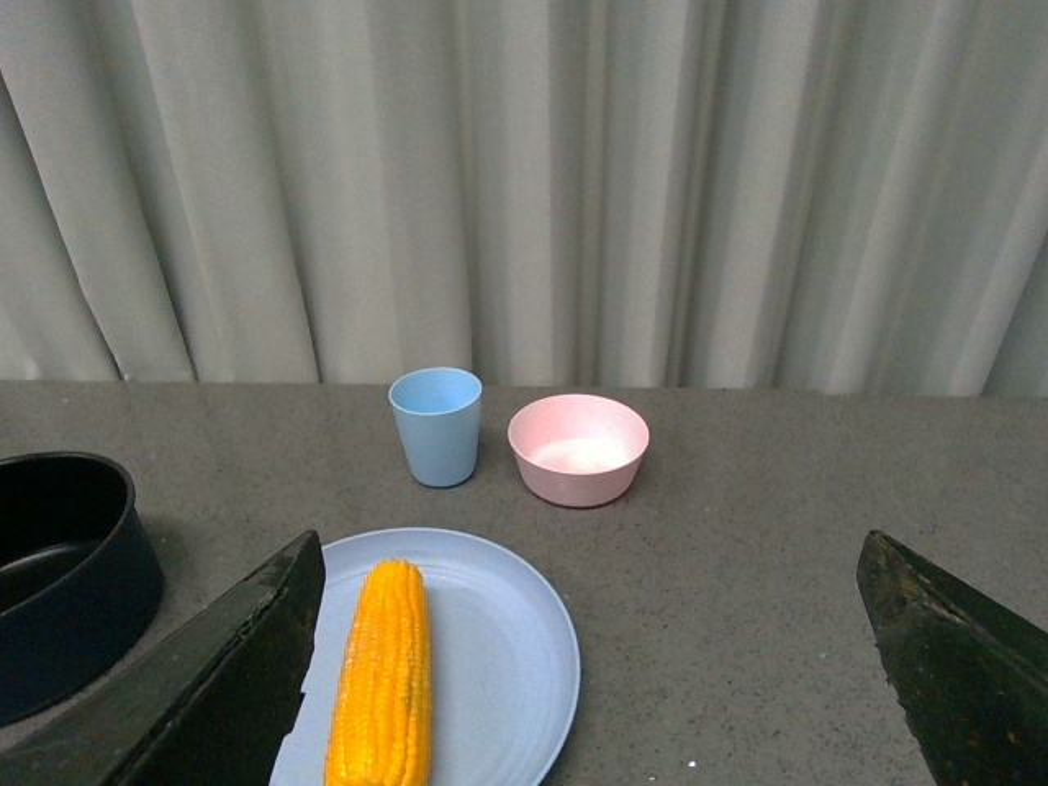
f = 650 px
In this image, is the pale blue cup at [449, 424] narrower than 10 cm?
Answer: Yes.
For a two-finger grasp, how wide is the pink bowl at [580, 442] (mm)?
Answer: 113 mm.
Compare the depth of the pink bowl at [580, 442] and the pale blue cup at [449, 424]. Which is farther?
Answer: The pink bowl.
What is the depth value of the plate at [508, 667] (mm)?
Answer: 398 mm.
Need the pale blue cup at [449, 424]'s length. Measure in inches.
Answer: 4.1 in.
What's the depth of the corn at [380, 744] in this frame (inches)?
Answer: 12.3 in.
